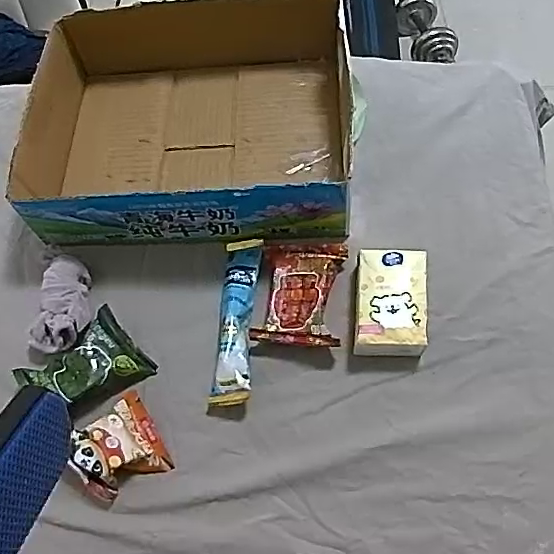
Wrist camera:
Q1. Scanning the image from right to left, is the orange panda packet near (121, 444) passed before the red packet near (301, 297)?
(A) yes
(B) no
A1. B

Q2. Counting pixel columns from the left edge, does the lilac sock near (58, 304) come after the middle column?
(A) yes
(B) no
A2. B

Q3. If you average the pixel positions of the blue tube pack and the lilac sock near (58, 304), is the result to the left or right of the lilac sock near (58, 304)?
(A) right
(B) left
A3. A

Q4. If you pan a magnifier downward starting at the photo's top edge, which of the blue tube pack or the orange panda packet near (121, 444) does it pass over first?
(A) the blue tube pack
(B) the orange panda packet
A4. A

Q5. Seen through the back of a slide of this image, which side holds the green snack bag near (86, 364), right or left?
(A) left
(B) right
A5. B

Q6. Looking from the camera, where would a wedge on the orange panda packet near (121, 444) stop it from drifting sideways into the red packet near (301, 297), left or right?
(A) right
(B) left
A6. A

